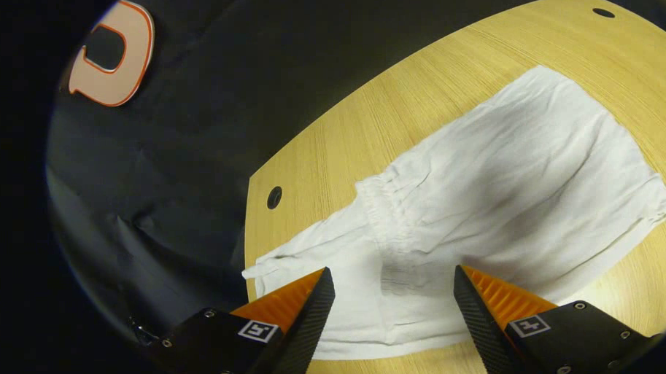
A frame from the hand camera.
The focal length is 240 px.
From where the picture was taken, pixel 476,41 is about 11 inches away.
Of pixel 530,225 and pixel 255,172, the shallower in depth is pixel 530,225.
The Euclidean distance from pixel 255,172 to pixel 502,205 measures 26 inches.
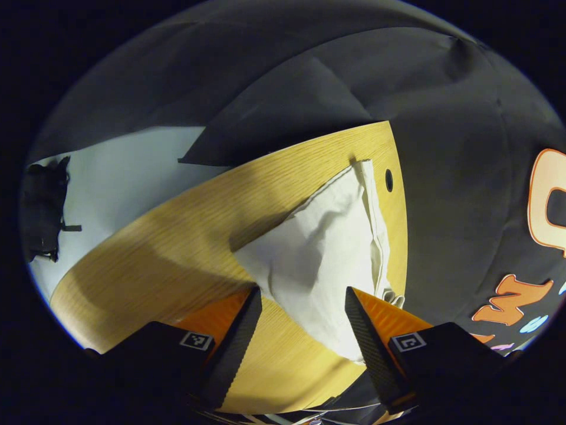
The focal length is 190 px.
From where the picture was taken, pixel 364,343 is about 3 inches away.
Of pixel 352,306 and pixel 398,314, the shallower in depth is pixel 398,314.
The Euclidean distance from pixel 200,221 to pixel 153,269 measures 2 inches.
